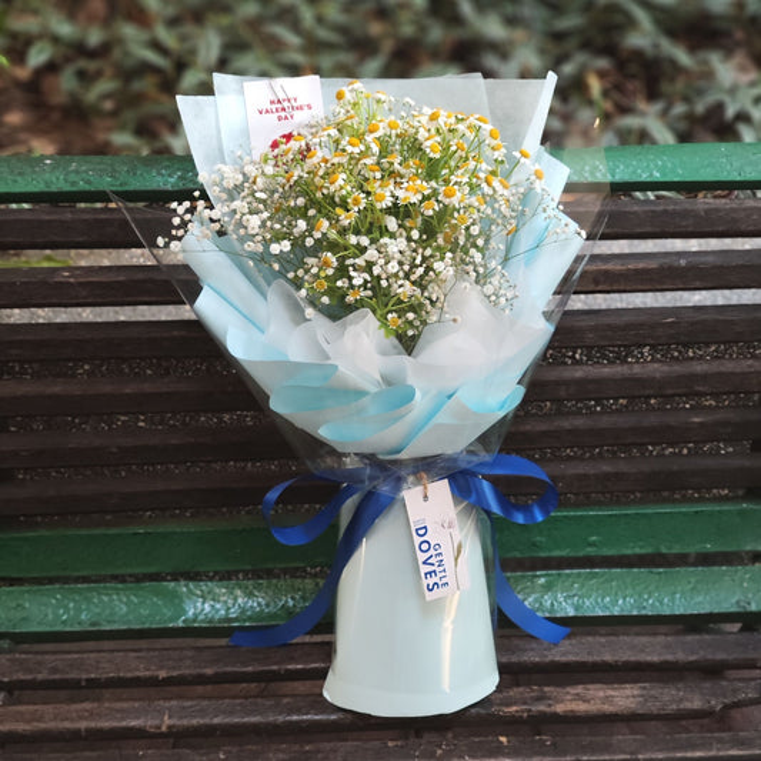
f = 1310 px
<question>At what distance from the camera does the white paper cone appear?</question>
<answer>99.9 cm.</answer>
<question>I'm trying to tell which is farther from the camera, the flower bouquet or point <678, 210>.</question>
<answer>Point <678, 210>.</answer>
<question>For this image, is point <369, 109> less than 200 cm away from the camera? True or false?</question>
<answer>True.</answer>
